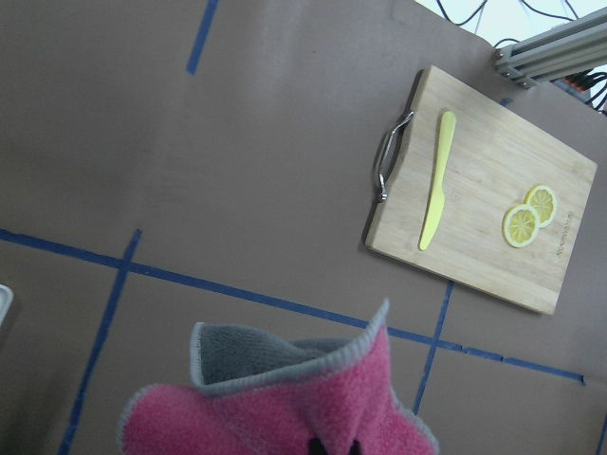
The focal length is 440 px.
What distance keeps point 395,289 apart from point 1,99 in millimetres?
467

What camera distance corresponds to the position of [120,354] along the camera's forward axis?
44.6cm

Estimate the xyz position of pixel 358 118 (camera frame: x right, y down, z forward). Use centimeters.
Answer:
(6.6, -13.3, 52.8)

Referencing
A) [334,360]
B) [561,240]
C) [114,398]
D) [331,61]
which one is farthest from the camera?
[561,240]

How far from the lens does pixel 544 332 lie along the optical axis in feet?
2.176

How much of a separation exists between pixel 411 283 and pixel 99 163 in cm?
39.0

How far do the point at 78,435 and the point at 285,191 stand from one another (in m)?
0.326

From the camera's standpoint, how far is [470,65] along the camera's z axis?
58.2 centimetres

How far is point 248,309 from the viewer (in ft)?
1.615

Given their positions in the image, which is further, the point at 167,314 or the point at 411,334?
the point at 411,334

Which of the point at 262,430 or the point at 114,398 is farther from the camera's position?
the point at 114,398

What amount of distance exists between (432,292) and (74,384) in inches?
16.89

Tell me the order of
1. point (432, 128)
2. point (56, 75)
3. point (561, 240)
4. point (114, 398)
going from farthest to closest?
point (561, 240) → point (432, 128) → point (114, 398) → point (56, 75)

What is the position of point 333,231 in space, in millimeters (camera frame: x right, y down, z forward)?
(35, 2, 525)

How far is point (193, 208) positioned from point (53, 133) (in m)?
0.146

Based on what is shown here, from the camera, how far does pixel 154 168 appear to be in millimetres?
448

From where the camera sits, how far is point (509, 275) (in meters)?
0.612

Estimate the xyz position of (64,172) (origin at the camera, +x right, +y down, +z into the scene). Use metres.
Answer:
(-0.228, -0.055, 0.419)

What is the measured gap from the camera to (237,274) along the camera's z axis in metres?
0.486

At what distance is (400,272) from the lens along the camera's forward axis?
0.563m

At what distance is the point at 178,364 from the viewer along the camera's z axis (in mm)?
467

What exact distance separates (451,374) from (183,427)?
505 mm

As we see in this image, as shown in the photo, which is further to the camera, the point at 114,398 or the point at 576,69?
the point at 576,69
